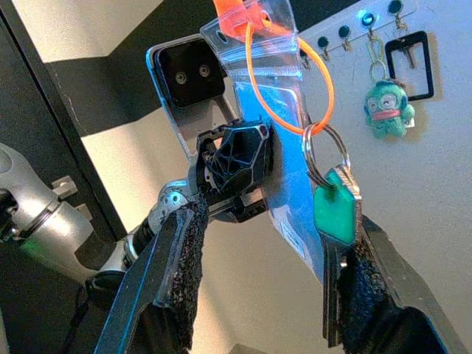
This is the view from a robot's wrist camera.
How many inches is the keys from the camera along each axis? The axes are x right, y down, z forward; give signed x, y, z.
(1.0, 0.5, 3.1)
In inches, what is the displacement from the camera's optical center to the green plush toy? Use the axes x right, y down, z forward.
(9.5, -3.9, 18.9)
